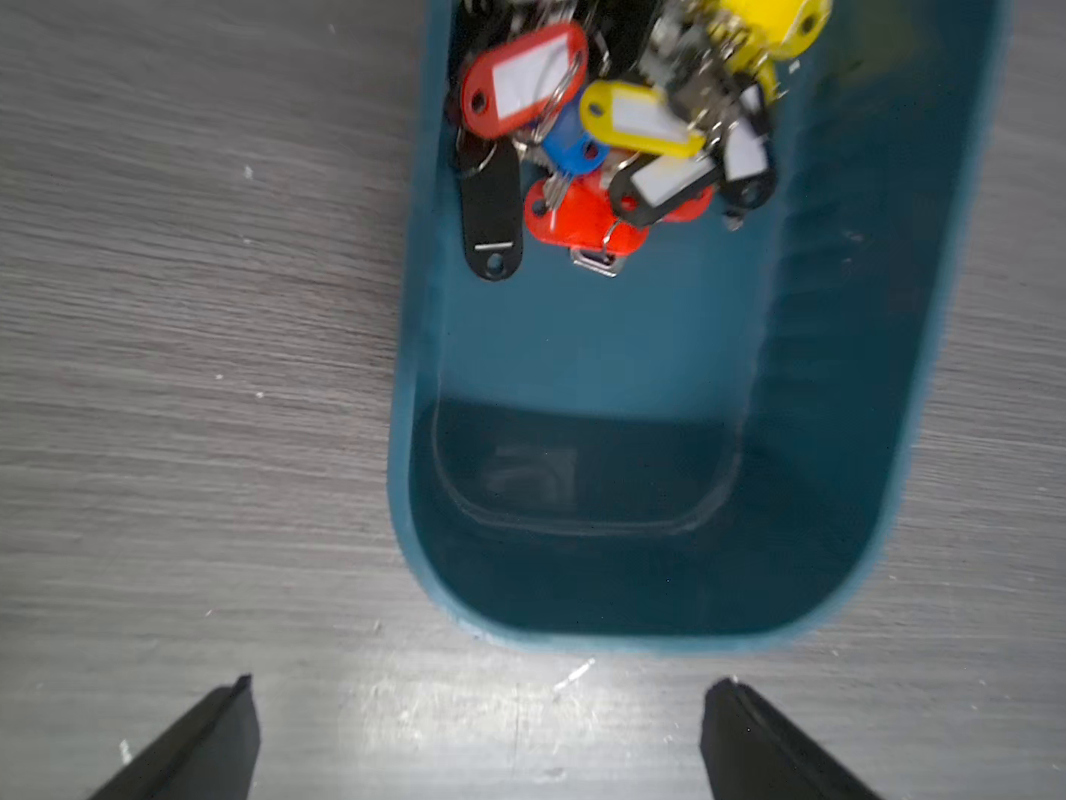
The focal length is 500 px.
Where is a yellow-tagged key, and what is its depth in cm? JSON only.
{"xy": [629, 120], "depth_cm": 17.8}
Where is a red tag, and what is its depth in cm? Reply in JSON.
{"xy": [525, 70], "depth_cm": 16.1}
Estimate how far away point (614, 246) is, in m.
0.193
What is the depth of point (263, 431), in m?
0.187
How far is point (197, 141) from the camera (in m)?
0.169
